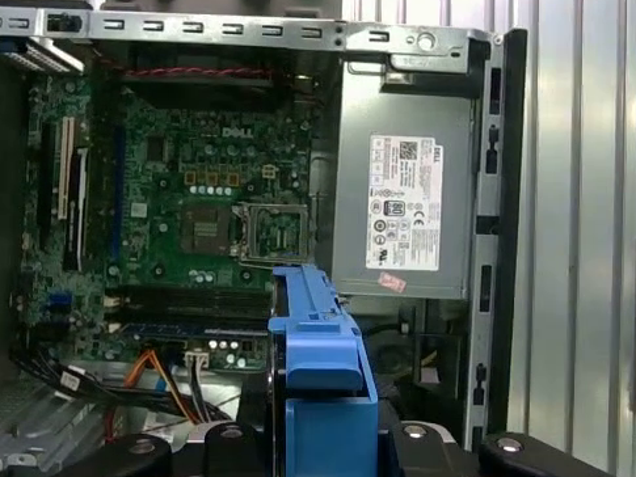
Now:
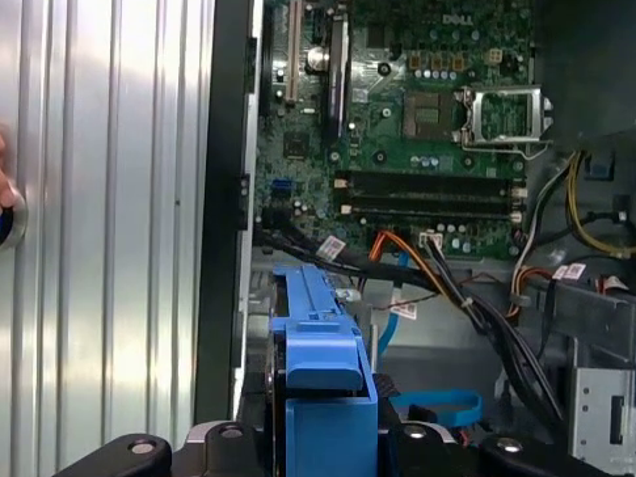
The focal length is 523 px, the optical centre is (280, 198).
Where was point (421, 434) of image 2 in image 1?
on the gripper
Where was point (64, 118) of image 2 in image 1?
out of view
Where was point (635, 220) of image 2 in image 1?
[419, 332]
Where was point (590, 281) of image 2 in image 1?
hidden
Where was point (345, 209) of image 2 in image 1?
[113, 327]
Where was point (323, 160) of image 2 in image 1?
[102, 274]
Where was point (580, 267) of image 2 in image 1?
hidden
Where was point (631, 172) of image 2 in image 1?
hidden
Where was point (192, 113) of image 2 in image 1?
out of view
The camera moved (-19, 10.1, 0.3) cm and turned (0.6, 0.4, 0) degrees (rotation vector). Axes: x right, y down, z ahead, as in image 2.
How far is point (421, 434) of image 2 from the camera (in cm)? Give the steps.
Match in image 1: it moves with the camera, so can't triangulate
Depth by eye: about 11.2 cm
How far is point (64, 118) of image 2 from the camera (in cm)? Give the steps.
Match in image 1: out of view, so can't triangulate
Depth by eye: about 46.0 cm
